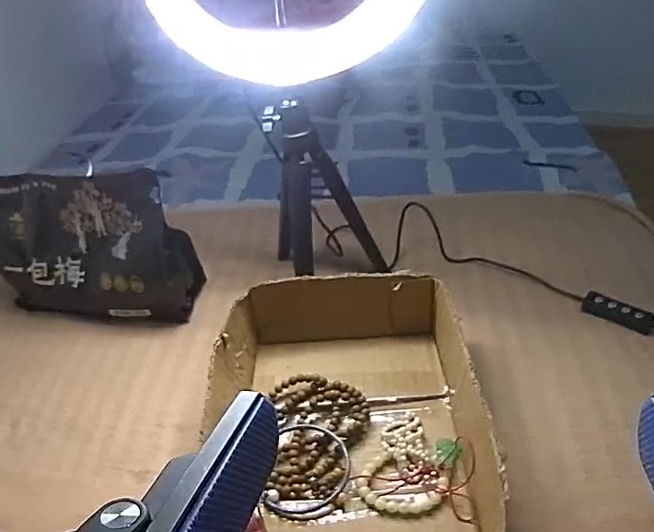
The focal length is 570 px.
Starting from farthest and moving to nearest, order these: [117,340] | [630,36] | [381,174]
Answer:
[630,36]
[381,174]
[117,340]

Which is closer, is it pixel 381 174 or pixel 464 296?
pixel 464 296

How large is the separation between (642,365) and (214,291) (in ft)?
1.34

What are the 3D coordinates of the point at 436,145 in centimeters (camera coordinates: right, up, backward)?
(16.3, 18.4, -83.9)

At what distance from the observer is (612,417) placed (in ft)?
1.25

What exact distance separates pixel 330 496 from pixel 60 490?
215mm

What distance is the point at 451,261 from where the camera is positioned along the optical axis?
0.57 metres

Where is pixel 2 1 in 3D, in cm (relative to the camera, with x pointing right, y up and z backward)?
(-59.4, 43.5, -79.4)

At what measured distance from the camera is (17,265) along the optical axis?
0.54m

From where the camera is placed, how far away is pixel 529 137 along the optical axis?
855 millimetres

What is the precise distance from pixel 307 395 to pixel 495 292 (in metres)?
0.21

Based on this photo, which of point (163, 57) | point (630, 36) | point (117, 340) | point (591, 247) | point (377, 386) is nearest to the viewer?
point (377, 386)

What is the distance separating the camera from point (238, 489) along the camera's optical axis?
3.92 inches

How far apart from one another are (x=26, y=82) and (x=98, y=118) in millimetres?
214

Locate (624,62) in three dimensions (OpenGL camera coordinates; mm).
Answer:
(920, 655, -1535)

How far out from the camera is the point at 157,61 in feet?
3.89

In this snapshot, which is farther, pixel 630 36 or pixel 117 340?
pixel 630 36

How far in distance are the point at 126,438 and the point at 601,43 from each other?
169.7 cm

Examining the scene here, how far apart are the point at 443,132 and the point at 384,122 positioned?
0.348ft

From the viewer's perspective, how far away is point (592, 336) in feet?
1.50

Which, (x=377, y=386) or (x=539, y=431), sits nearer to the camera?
(x=539, y=431)

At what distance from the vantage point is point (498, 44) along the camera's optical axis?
135.1 cm

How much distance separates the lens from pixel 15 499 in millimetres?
374
